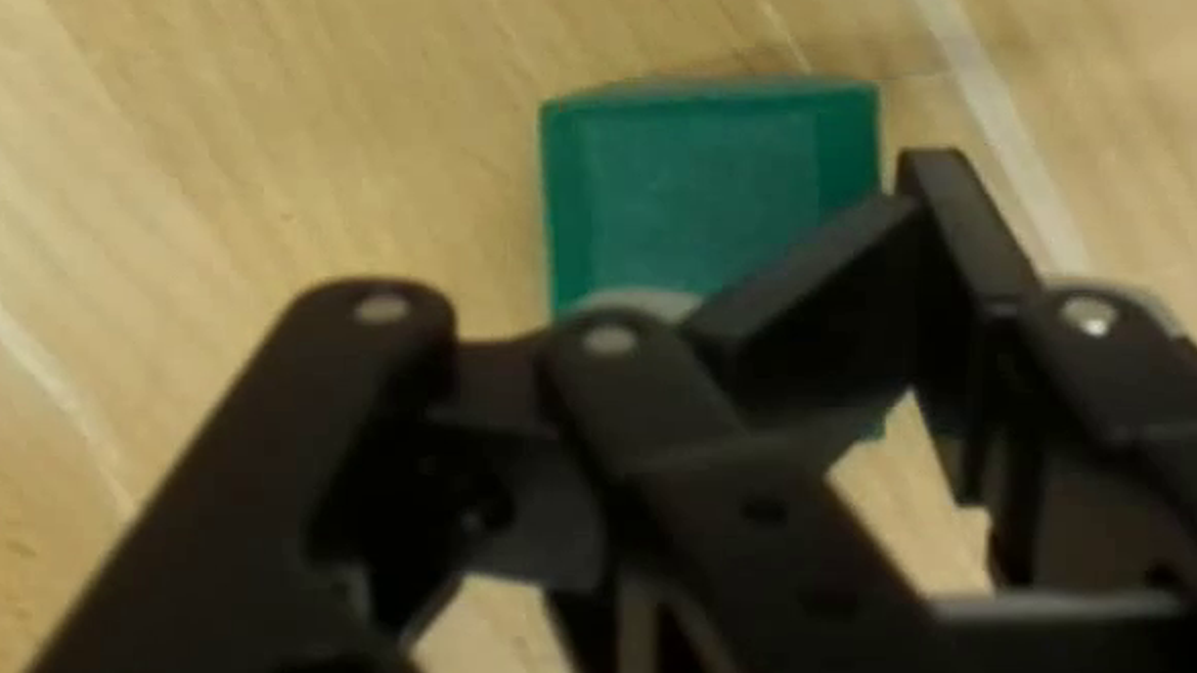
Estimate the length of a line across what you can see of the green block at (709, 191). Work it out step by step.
Actual span ≈ 3.8 cm
Endpoints: (543, 202), (878, 181)
Span in pixels = √((878 - 543)² + (202 - 181)²) = 336 px
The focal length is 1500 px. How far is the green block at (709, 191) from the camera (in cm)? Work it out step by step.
Distance from the camera = focal length × actual span / span in pixels = 1500 × 3.8 / 336 = 17.0 cm
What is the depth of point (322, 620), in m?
0.091
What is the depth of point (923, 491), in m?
0.096
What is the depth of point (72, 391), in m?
0.203
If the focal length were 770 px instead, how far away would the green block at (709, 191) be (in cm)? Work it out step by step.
Distance from the camera = focal length × actual span / span in pixels = 770 × 3.8 / 336 = 8.7 cm
